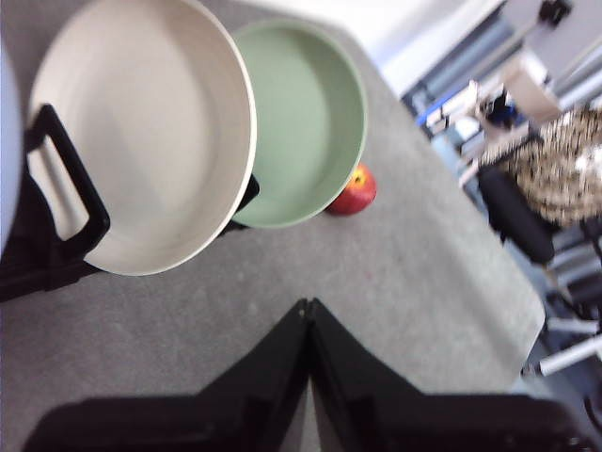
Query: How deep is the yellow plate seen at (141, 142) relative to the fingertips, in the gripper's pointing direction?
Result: ~0.221 meters
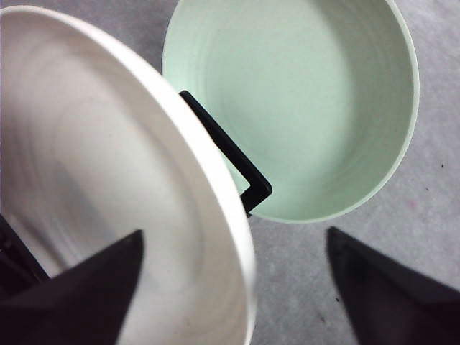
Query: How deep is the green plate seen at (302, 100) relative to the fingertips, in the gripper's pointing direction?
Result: ~0.132 meters
